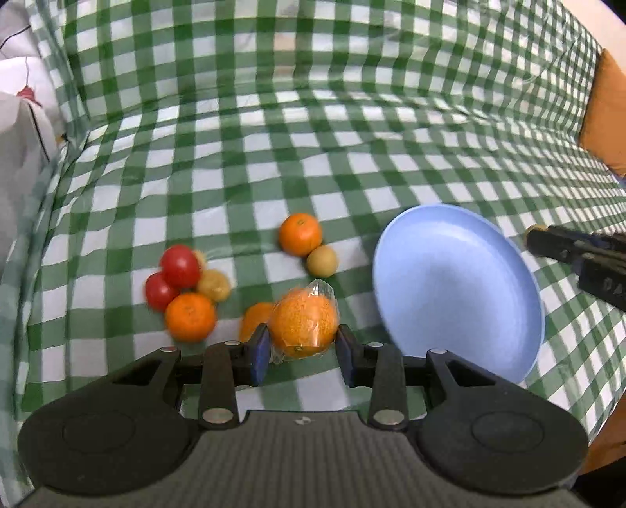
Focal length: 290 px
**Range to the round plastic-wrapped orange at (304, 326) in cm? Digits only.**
13.9

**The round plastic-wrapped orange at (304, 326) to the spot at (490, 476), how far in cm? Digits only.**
11.0

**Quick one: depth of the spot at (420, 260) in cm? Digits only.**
27.3

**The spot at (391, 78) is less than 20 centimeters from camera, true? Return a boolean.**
false

